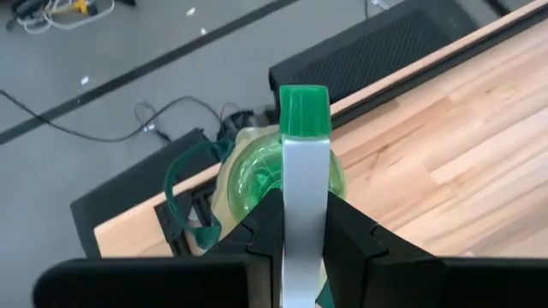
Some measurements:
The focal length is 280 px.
Prompt: The green nozzle seen at (304, 109) width?
Response: Maybe 1.5 cm.

Prompt: Depth estimate for the green nozzle seen at (304, 109), please.
Response: Maybe 8.2 cm.

